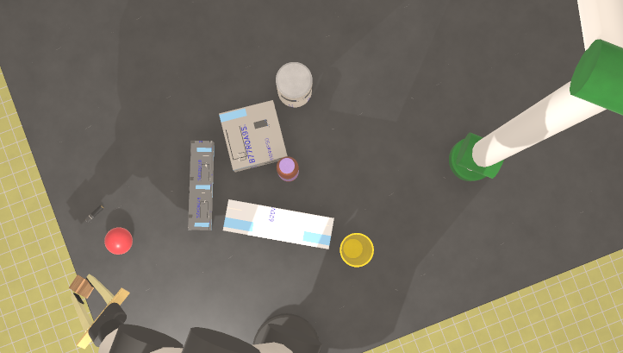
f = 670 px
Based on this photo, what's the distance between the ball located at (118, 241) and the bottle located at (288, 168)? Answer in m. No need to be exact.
Approximately 0.4 metres.

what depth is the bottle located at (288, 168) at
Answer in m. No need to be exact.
Maybe 1.3 metres.

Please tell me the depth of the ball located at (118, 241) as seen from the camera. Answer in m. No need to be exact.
Somewhere near 1.4 metres.

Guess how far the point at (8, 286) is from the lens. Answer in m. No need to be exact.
Roughly 2.3 metres from the viewpoint.

